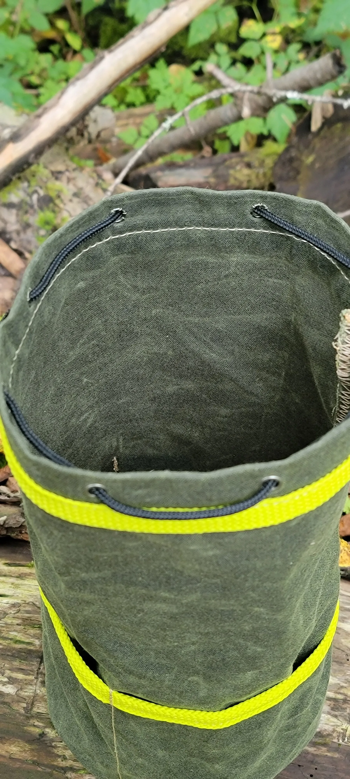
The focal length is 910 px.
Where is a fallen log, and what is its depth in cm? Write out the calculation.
Location: (235, 111)
Opposite edges: (109, 169), (340, 59)
Size in the image = √((340 − 109)² + (169 − 59)²) = 256 px
Actual size ≈ 38.0 cm
Distance = focal length × actual size / size in the image = 910 × 38.0 / 256 = 135.1 cm
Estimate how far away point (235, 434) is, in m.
0.896
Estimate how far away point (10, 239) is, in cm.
127.8
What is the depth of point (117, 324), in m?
0.822
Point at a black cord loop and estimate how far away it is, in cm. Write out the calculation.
Location: (71, 248)
Opposite edges: (27, 296), (121, 208)
Size in the image = √((121 − 27)² + (296 − 208)²) = 129 px
Actual size ≈ 10.6 cm
Distance = focal length × actual size / size in the image = 910 × 10.6 / 129 = 74.8 cm
